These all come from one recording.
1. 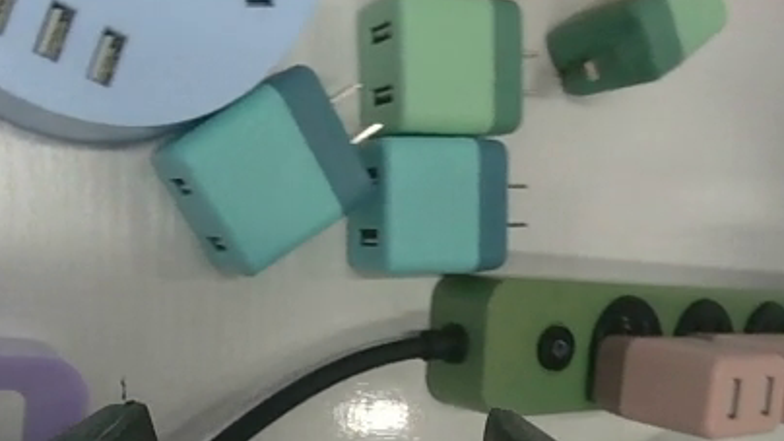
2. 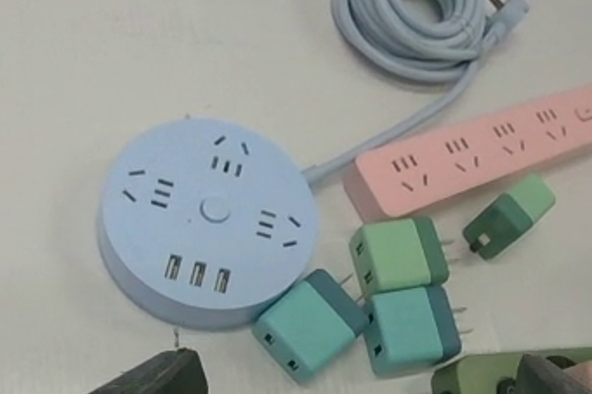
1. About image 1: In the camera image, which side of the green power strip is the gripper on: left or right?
left
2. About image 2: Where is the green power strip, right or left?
right
